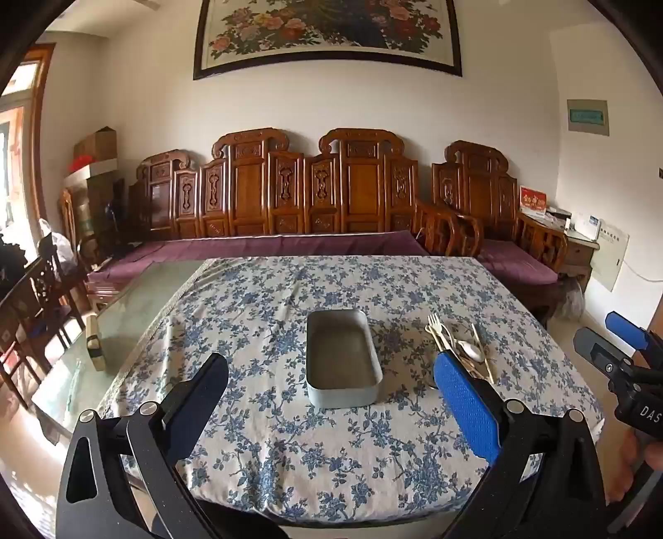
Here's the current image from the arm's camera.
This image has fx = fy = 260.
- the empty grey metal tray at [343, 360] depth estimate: 19.0 inches
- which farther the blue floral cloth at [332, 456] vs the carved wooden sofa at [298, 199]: the carved wooden sofa
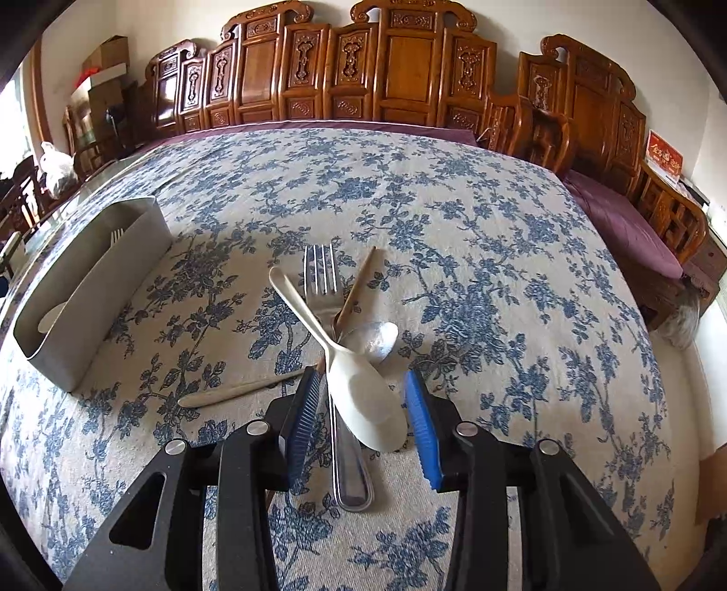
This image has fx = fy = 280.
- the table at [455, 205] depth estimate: 11.6 inches
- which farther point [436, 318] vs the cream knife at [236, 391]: point [436, 318]
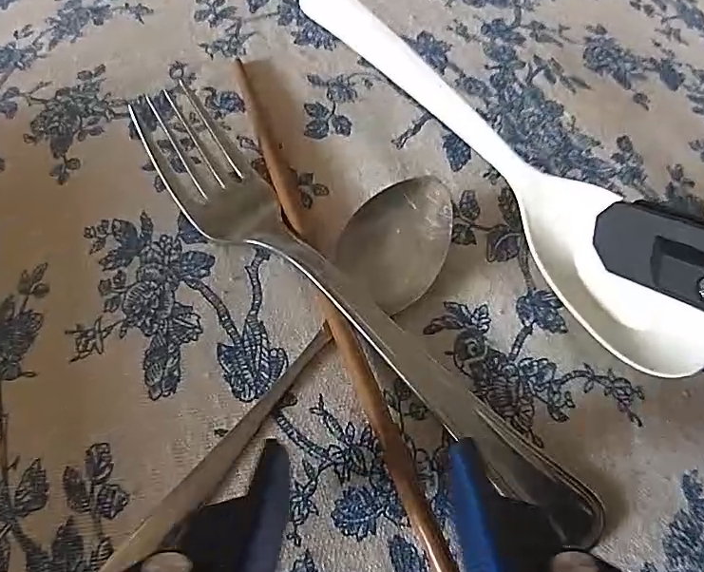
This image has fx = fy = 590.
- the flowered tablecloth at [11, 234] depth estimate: 6.4 inches
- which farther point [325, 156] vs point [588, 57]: point [588, 57]
